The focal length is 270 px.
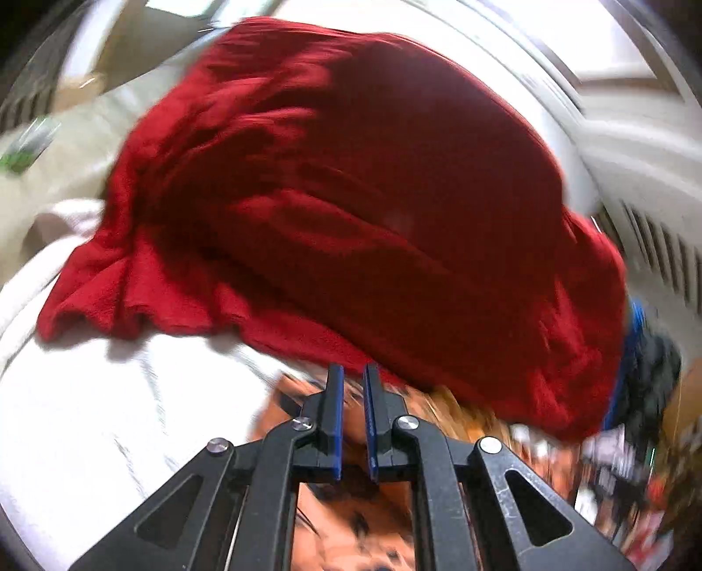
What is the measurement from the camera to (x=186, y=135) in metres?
0.206

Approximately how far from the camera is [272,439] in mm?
69

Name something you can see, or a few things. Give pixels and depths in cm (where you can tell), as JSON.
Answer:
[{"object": "blurred garment", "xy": [351, 522]}, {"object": "crumpled red plush blanket", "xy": [351, 185], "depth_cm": 25.2}]

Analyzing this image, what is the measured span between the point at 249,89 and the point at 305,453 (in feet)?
1.117

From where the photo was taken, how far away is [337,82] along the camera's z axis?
217 mm

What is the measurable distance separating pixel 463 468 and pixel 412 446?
17 mm

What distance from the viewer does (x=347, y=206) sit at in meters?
0.256

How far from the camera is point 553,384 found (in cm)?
45.0

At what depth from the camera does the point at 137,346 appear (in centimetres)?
18.2

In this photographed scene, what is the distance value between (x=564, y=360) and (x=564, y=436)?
0.175 m

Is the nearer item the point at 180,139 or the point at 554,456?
the point at 180,139

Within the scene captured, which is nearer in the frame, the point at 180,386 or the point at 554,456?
the point at 180,386

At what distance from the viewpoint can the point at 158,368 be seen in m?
0.186

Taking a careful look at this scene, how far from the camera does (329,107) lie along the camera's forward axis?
0.230m

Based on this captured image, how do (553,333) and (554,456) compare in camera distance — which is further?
(553,333)

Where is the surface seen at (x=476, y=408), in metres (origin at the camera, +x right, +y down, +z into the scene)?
(0.200, 0.169, 0.373)

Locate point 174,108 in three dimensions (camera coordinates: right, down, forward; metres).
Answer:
(-0.213, -0.235, 0.209)

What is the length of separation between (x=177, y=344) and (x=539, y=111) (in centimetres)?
396.3
